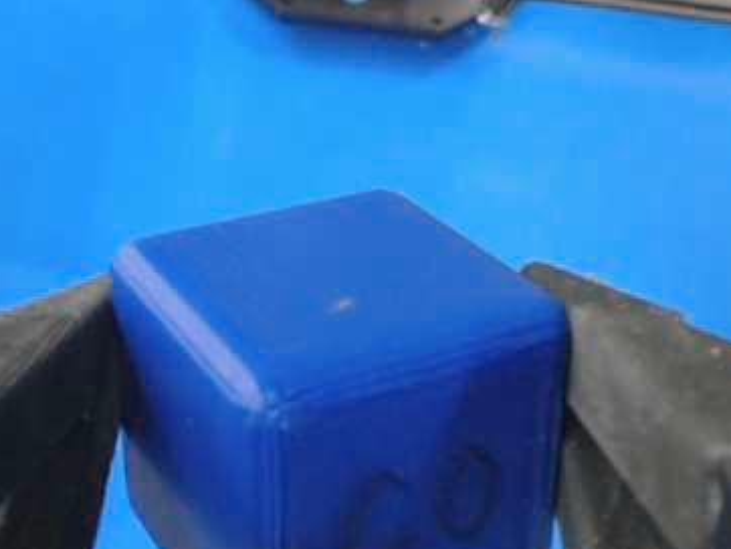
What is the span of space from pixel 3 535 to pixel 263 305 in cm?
3.6

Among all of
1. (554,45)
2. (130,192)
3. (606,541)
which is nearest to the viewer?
(606,541)

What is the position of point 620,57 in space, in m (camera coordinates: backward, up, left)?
(-0.665, 0.110, -0.129)

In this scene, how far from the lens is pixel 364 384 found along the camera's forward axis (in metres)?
0.128

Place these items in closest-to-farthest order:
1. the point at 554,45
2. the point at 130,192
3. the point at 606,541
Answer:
the point at 606,541
the point at 130,192
the point at 554,45

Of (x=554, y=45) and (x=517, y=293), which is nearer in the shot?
(x=517, y=293)

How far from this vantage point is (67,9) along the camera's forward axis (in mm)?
635

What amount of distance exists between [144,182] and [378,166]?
4.26 inches

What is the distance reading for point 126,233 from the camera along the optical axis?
1.836 feet

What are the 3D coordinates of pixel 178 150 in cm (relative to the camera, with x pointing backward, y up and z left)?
(-59.4, 5.6, 8.5)

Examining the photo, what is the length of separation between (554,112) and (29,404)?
0.544 metres

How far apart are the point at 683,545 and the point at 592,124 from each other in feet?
1.813

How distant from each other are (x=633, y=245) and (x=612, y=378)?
19.47 inches

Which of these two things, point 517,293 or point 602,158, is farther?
point 602,158

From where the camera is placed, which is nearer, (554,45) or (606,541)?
(606,541)

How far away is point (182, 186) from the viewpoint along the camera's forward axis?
1.906 ft

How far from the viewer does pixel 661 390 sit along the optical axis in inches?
4.17

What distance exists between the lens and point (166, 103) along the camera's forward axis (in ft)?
1.996

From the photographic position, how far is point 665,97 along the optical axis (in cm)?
65.3

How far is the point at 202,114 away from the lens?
0.609m

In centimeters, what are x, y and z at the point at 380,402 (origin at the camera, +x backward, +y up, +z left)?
(-12.9, -1.3, -0.1)

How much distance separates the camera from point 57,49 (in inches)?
24.32
